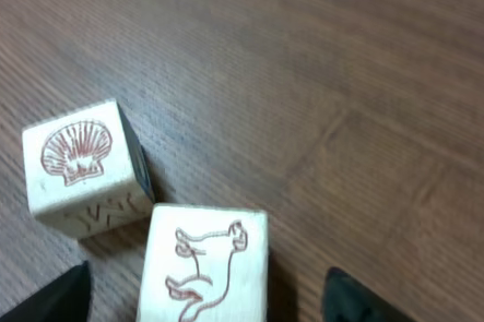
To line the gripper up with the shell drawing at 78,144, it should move 4 cm left and 3 cm up.
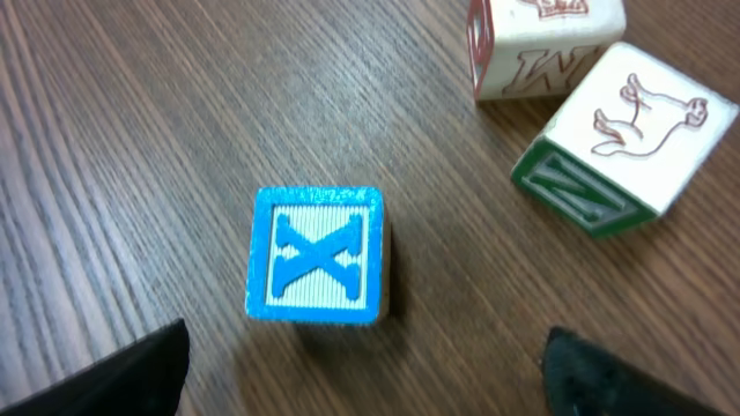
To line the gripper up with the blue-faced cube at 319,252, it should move 1 cm left and 3 cm up.
